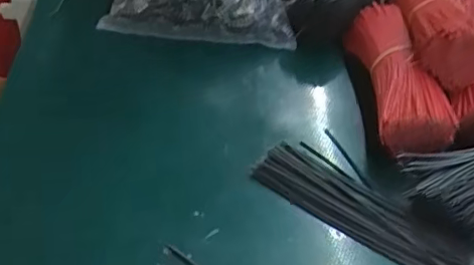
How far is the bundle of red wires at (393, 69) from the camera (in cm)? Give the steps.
Endpoints: (365, 7), (430, 152)
Real span ~ 9.6 cm
Span in pixels = sqrt((430 - 365)**2 + (152 - 7)**2) = 159 px
Focal length ~ 560 px
Depth = focal length * real span / span in pixels = 560 * 9.6 / 159 = 33.8 cm
